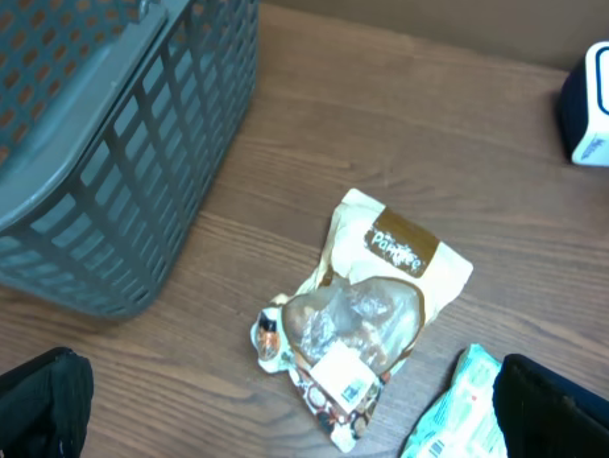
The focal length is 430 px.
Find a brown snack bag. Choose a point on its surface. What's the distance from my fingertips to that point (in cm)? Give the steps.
Where the fingertips would meet: at (285, 373), depth ≈ 9.5 cm
Brown snack bag: at (335, 333), depth ≈ 39.0 cm
Ahead = object depth - fingertip depth = 39.0 - 9.5 = 29.5 cm
Right of the fingertips ≈ 4.3 cm
Down from the fingertips ≈ 6.7 cm
Straight-line distance = √(ahead² + right² + down²) = √(29.5² + 4.3² + 6.7²) = 30.6 cm
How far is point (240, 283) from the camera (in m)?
0.453
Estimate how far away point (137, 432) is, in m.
0.388
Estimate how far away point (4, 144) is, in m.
0.480
